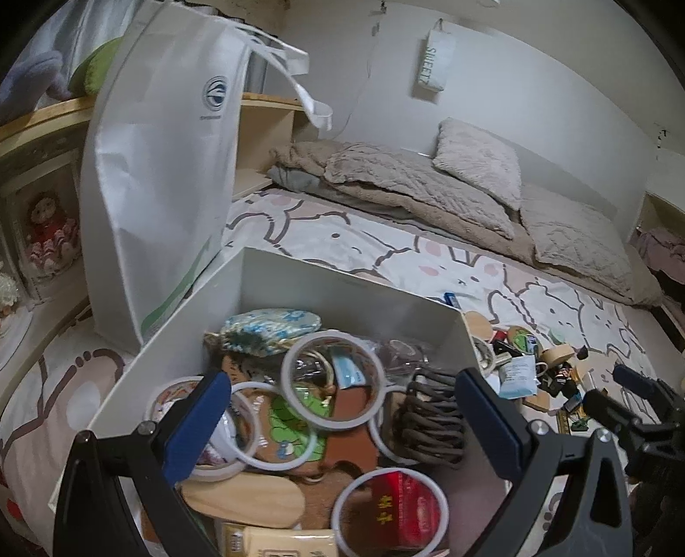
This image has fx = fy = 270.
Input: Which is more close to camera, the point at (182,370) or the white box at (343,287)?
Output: point at (182,370)
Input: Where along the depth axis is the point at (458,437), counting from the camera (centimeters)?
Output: 18.1
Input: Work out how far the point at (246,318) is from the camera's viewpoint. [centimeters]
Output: 24.3
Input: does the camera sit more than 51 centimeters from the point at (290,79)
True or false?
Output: false
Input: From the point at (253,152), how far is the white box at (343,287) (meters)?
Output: 0.852
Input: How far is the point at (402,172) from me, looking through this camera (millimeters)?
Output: 796
